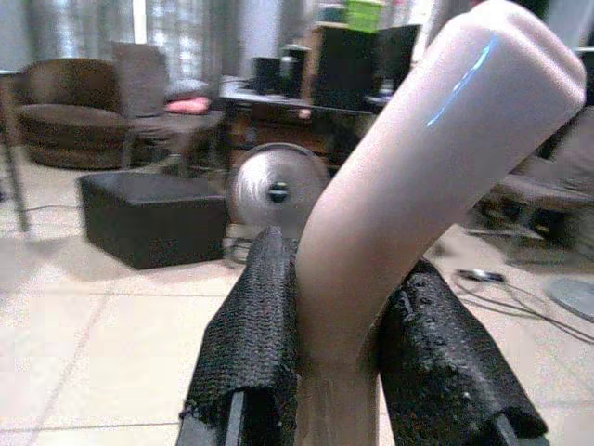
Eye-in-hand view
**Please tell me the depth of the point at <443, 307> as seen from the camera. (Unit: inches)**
About 2.6 in from the camera.

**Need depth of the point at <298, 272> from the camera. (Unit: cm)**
About 7.3 cm.

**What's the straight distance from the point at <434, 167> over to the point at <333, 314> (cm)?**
About 3.1 cm apart.

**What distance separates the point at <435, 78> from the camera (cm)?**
That's 6.1 cm.

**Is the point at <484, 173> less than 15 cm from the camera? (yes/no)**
yes

